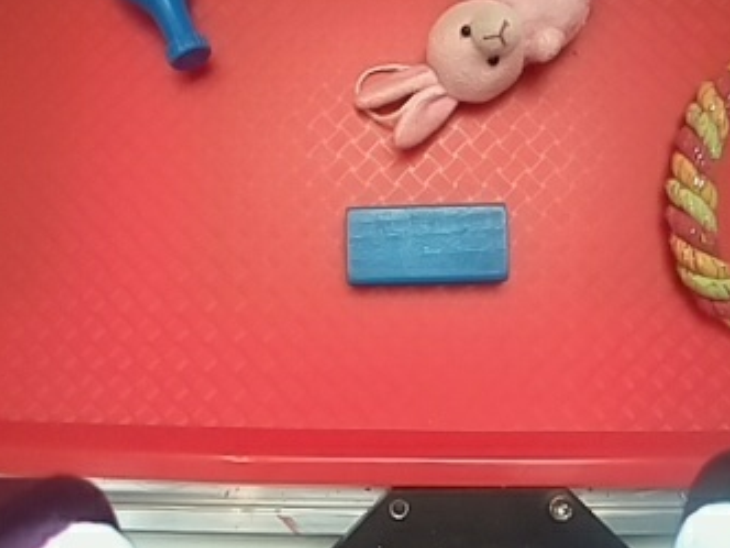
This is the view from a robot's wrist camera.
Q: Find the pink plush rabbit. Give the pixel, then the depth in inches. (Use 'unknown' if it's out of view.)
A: (502, 34), 10.8 in
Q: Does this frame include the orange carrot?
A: no
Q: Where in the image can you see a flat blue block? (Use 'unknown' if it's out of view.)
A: (427, 245)
